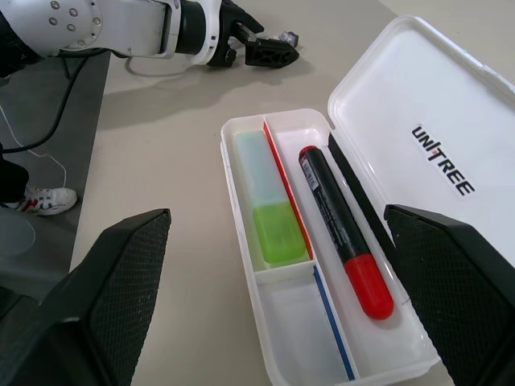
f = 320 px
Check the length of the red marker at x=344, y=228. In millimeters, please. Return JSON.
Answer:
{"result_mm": 129}
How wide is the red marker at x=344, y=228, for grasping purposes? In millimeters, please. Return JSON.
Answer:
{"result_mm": 17}
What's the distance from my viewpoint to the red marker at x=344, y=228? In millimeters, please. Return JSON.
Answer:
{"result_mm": 199}
